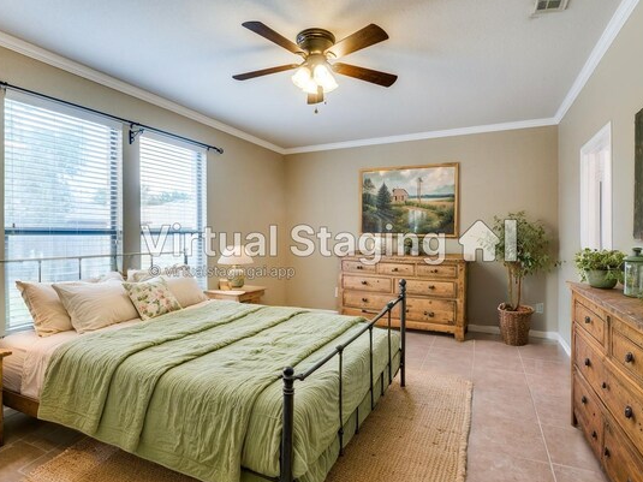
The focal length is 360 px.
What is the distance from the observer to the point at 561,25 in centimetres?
241

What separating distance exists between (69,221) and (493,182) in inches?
182

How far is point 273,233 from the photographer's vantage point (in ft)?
18.6

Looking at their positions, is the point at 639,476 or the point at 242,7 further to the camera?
the point at 242,7

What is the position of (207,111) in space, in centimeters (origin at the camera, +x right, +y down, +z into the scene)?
(-129, -147, 420)

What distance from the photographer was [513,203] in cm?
456

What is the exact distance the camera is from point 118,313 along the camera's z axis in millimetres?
2785

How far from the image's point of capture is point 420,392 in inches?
116

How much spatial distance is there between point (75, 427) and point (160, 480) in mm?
580

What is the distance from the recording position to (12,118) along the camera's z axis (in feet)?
9.10

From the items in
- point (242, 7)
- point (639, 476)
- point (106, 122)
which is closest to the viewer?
point (639, 476)

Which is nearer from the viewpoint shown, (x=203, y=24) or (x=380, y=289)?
(x=203, y=24)

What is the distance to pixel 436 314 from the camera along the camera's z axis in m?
4.42

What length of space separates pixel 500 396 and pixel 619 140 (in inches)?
81.6

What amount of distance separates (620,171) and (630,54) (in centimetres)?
71

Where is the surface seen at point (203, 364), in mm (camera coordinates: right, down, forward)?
(-630, 666, 1965)

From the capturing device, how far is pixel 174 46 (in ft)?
9.15

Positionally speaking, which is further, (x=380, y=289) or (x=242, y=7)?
(x=380, y=289)

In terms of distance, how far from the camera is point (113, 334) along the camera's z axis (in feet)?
7.92

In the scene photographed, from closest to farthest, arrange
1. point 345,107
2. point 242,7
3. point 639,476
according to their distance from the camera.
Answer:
1. point 639,476
2. point 242,7
3. point 345,107

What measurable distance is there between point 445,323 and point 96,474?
143 inches

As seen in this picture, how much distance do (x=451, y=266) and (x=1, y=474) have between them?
417 centimetres

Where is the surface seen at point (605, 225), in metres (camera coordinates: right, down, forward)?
(2.41, -0.13, 3.03)
